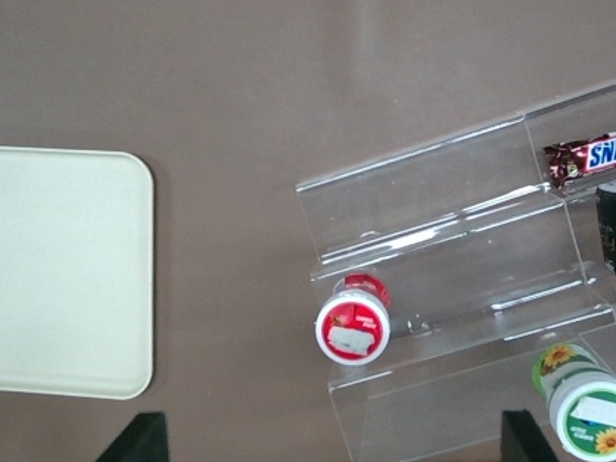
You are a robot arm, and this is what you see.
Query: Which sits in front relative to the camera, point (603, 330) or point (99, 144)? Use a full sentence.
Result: In the comparison between point (603, 330) and point (99, 144), the closer to the camera is point (603, 330).
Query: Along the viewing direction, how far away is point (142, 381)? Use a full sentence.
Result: Relative to the camera, point (142, 381) sits at a depth of 0.648 m.
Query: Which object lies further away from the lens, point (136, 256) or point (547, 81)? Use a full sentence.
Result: When point (136, 256) and point (547, 81) are compared by camera distance, the farther is point (136, 256).
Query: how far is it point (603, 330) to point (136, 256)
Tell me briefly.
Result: Point (603, 330) and point (136, 256) sit about 0.453 m from each other.
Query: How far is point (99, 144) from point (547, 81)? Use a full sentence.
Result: The vector from point (99, 144) to point (547, 81) has a length of 0.450 m.
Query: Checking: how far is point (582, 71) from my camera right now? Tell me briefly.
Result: The image puts point (582, 71) at a depth of 0.528 m.
